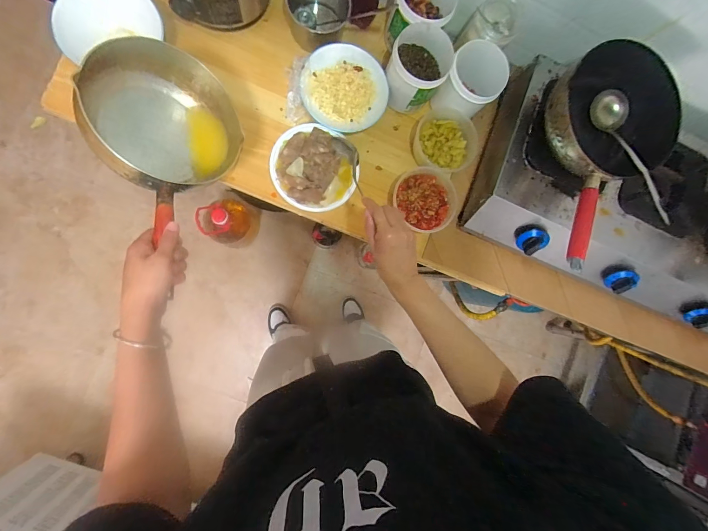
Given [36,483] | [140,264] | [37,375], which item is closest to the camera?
[140,264]

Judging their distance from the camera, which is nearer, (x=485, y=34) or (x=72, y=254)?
(x=485, y=34)

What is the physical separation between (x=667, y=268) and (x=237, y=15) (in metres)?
1.043

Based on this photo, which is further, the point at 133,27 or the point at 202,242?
the point at 202,242

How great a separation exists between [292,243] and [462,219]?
83.3 centimetres

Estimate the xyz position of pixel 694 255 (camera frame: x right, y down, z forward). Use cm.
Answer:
(70.7, -2.2, 69.9)

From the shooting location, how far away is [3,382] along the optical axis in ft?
3.919

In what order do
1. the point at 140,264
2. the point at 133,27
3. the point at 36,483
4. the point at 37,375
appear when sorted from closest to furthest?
the point at 140,264, the point at 133,27, the point at 36,483, the point at 37,375

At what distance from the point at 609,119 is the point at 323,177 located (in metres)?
0.531

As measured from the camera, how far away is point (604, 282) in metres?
0.713

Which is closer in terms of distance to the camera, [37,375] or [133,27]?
[133,27]

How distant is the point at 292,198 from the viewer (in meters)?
0.642

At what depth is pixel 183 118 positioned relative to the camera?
0.545 m

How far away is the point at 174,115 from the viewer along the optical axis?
0.537 m

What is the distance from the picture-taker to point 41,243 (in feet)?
4.049

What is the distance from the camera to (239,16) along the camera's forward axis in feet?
2.025

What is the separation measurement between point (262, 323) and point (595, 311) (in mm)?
1113

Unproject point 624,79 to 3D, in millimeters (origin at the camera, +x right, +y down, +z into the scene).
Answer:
(445, -307, 554)

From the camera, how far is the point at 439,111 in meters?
0.703

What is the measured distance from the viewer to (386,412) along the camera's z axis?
15.39 inches

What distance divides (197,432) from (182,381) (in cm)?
19.4

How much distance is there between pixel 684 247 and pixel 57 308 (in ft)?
6.144

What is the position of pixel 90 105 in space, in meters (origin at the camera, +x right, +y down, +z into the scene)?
(-0.359, -0.219, 0.459)
